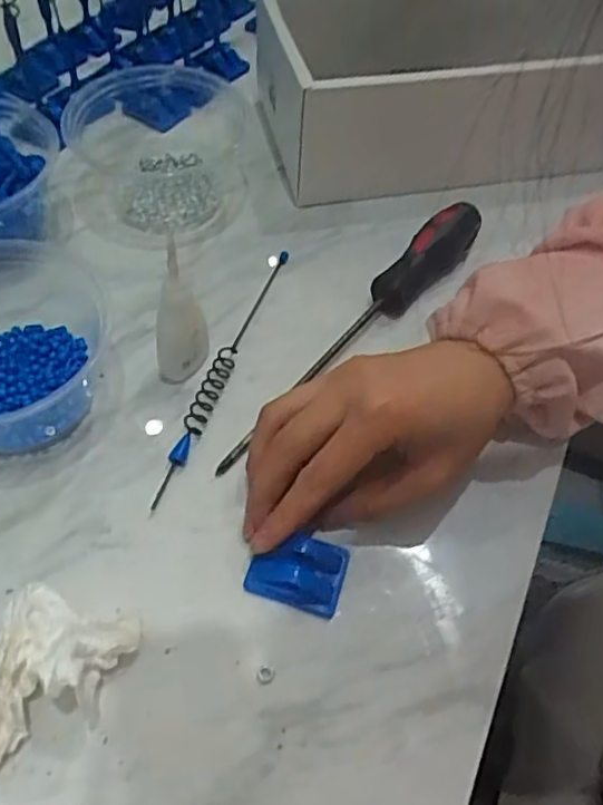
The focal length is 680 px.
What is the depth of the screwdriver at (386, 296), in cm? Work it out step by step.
Edge pixels: (478, 209), (216, 471)
True size across the line of sight ≈ 21.1 cm
Size in the image = √((478 − 216)² + (471 − 209)²) = 371 px
Distance = focal length × true size / size in the image = 680 × 21.1 / 371 = 38.7 cm
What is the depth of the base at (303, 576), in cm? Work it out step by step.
Edge pixels: (250, 560), (341, 592)
True size across the line of sight ≈ 4.5 cm
Size in the image = √((341 − 250)² + (592 − 560)²) = 96 px
Distance = focal length × true size / size in the image = 680 × 4.5 / 96 = 31.9 cm
